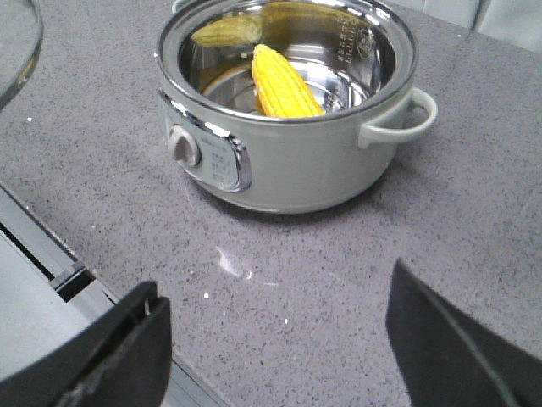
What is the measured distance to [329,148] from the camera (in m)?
0.336

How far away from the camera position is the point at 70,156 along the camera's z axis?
48.1cm

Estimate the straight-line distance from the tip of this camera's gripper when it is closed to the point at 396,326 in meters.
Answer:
0.031

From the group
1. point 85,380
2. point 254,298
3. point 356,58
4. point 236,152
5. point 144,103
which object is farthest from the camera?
point 144,103

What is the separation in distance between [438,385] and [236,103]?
42.7 cm

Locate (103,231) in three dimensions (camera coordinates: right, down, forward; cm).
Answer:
(-16.2, 3.7, 41.3)

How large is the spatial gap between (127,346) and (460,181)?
43.9 cm

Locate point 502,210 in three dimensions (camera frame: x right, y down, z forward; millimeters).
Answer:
(239, 17, 429)

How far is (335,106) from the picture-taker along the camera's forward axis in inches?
18.31

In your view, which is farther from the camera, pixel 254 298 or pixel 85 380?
pixel 254 298

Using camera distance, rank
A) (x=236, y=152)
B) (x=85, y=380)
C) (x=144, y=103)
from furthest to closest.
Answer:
(x=144, y=103), (x=236, y=152), (x=85, y=380)

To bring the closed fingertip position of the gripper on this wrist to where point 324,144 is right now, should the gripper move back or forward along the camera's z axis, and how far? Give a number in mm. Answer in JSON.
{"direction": "forward", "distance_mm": 215}

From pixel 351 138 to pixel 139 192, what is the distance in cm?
23.6

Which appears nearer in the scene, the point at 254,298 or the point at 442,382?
the point at 442,382

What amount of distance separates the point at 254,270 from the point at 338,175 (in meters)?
0.116

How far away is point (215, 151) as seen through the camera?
0.346 m

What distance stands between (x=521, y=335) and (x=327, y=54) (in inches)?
13.27

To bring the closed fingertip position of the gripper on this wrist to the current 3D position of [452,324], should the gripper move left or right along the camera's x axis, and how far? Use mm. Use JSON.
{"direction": "right", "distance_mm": 34}

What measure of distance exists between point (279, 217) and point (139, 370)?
0.332 meters

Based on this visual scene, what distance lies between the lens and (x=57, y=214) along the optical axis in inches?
16.81

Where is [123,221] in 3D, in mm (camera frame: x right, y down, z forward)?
(-146, 28, 421)

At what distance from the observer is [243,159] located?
34.0 centimetres

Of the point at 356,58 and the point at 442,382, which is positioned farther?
the point at 356,58

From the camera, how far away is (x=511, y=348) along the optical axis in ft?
0.251

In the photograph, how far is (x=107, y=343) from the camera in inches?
3.22

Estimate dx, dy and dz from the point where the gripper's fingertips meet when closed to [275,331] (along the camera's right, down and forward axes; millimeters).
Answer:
(3, 83, 231)

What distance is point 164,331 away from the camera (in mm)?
111
